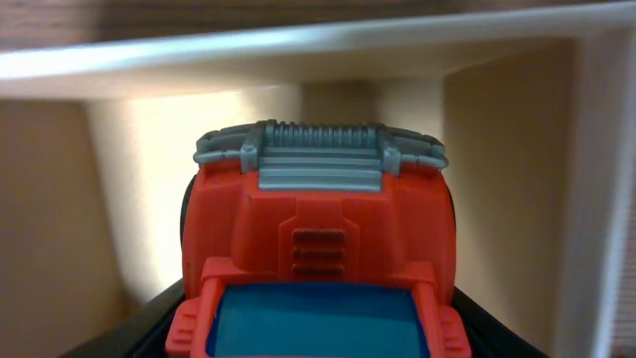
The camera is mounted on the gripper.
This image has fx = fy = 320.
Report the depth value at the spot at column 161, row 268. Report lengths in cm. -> Around 18.5 centimetres.
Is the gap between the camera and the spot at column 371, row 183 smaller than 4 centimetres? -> No.
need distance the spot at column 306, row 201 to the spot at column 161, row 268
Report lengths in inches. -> Just about 6.1 inches.
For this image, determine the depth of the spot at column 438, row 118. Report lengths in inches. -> About 6.2 inches.
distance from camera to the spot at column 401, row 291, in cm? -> Estimated at 6.7 centimetres.
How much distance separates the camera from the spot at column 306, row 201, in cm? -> 6.5 centimetres, roughly.
